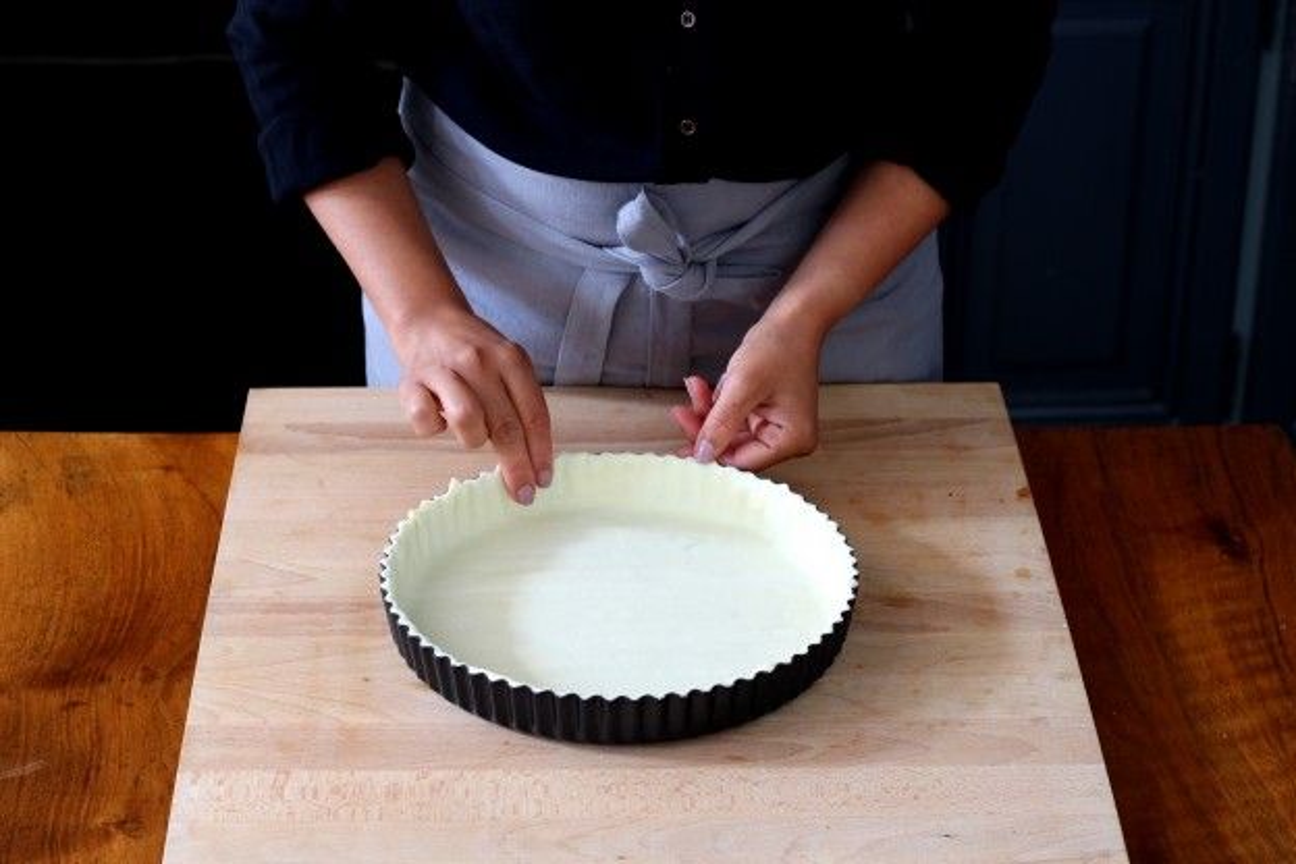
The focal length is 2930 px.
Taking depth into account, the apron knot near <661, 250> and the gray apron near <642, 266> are 0.02 m apart.
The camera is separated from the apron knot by 1.82 m.
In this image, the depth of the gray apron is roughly 1.83 m.
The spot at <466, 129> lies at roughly 1.85 m from the camera.
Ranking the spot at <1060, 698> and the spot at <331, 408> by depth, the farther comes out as the spot at <331, 408>.
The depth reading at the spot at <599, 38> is 1.77 m.
